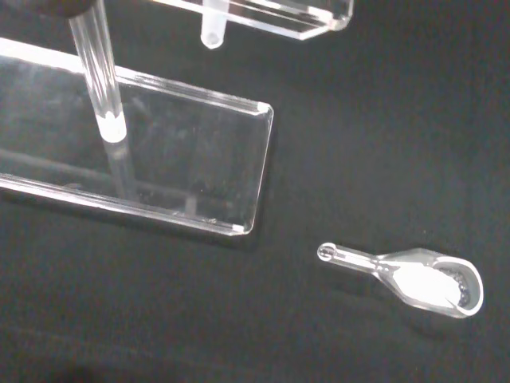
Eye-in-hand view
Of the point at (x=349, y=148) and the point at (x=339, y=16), the point at (x=349, y=148) is lower.
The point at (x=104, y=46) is ten centimetres above the table.
